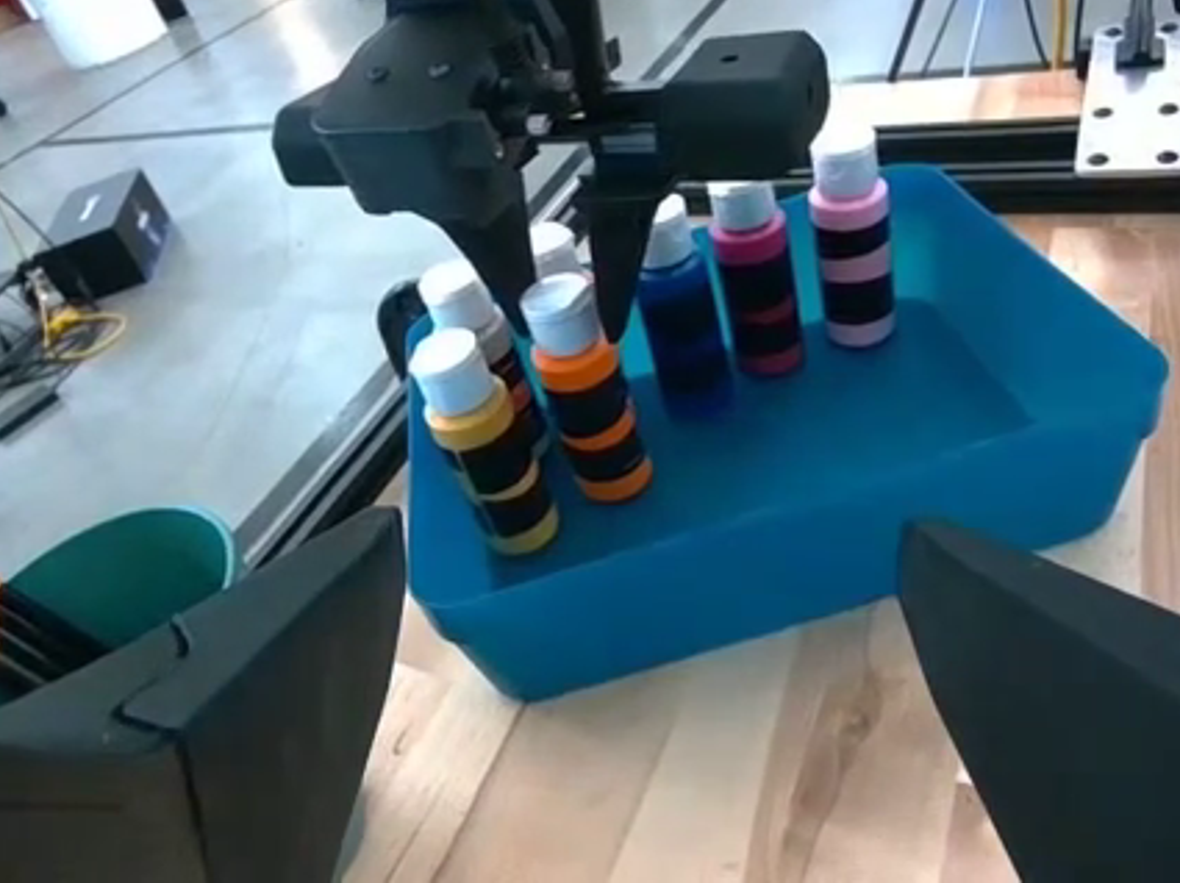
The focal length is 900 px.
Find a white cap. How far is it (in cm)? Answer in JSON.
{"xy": [448, 367], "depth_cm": 32.4}
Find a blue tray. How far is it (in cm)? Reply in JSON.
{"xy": [689, 551], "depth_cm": 28.0}
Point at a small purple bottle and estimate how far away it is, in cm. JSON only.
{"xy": [678, 301], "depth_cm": 38.4}
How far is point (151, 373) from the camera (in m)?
2.41
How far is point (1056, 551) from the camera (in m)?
0.31
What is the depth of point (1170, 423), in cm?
34.3
